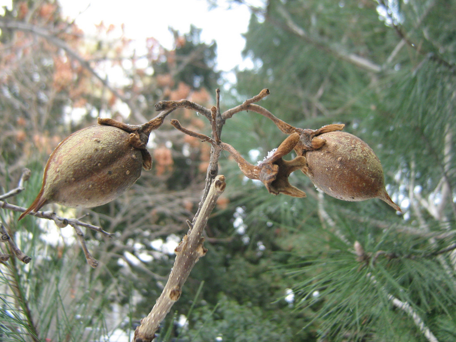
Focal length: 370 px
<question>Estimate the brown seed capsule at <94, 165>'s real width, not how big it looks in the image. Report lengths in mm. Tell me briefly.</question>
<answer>Side to side, the width of the brown seed capsule at <94, 165> is about 21 mm.</answer>
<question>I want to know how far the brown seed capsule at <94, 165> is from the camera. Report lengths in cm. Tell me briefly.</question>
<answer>The brown seed capsule at <94, 165> has a depth from the camera of 10.0 cm.</answer>
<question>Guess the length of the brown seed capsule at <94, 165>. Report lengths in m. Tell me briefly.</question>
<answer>From one end to the other, the brown seed capsule at <94, 165> is roughly 0.047 m.</answer>
